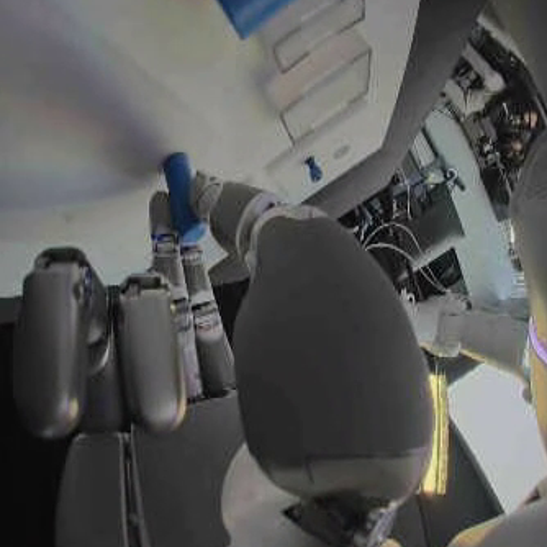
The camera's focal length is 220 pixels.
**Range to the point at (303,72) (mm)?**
105mm

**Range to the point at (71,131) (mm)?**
64mm

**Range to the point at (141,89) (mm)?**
74mm

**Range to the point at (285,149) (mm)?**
189mm

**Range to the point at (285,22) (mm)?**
82mm

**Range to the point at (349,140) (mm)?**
234mm

